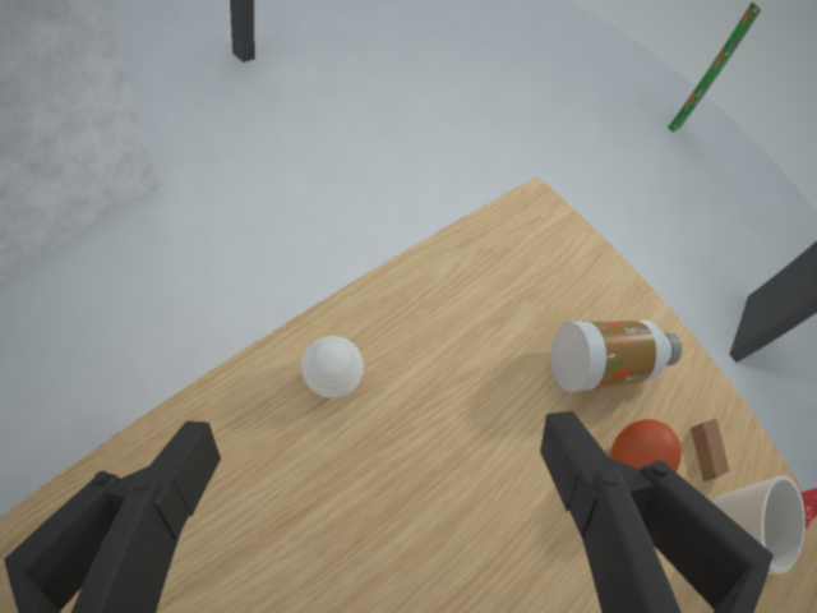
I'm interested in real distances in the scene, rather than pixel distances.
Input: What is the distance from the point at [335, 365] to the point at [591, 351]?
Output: Around 6.8 inches.
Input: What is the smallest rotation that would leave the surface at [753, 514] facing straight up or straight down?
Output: Around 88 degrees.
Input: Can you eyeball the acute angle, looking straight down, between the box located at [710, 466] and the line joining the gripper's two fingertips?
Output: Around 85 degrees.
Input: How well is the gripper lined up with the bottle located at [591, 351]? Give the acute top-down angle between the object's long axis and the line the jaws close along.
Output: Around 4 degrees.
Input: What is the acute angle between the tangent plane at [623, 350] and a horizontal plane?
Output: Around 17 degrees.
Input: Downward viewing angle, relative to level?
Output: Around 59 degrees.
